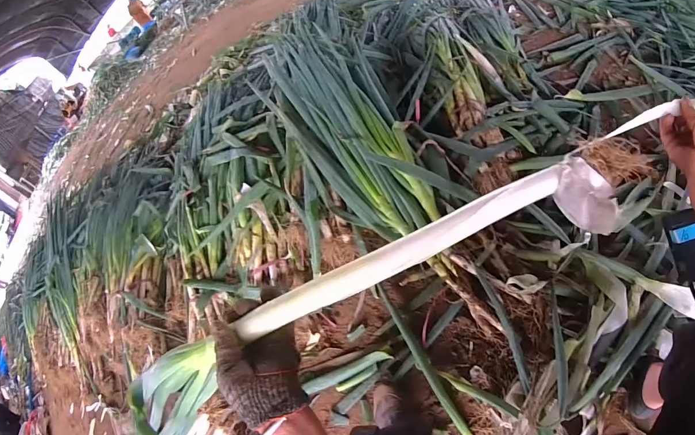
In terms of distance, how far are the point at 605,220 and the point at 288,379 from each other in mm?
376

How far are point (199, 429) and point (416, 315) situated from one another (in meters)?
0.683

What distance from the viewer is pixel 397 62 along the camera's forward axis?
1.130 m

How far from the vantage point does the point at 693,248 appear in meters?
0.206

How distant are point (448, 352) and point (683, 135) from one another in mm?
621

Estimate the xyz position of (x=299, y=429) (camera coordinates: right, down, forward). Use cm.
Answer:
(-4.7, 17.3, 25.6)

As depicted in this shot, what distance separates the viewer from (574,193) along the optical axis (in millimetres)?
265

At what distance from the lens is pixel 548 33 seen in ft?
3.530

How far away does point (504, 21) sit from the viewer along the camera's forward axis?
1.133m

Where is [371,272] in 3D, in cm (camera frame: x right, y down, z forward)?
(2.0, 4.6, 29.5)

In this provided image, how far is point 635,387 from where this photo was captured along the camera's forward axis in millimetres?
458

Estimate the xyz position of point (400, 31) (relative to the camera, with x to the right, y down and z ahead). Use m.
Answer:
(0.160, -0.701, 1.186)

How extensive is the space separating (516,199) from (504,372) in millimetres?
503

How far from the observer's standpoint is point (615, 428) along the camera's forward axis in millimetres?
451

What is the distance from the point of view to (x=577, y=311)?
58.7 cm

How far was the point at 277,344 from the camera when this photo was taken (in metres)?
0.305
